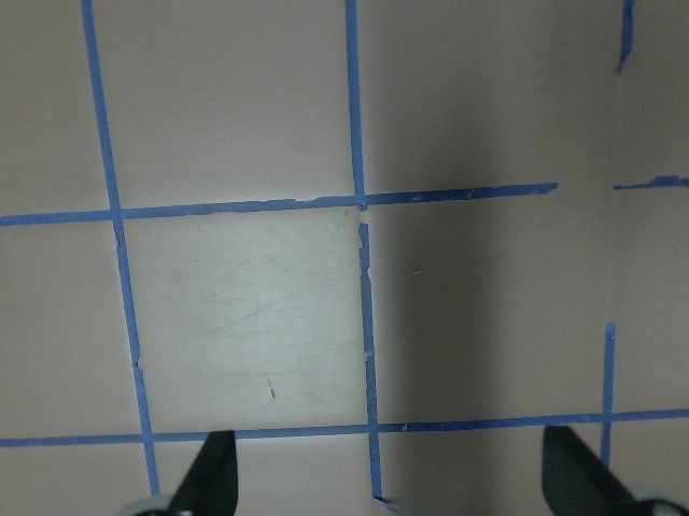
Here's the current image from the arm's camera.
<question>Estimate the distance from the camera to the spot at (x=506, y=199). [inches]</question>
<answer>The spot at (x=506, y=199) sits about 18.8 in away.</answer>
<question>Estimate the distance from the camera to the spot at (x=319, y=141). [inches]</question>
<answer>The depth is 18.5 in.</answer>
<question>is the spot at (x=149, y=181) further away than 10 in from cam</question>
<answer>Yes.</answer>
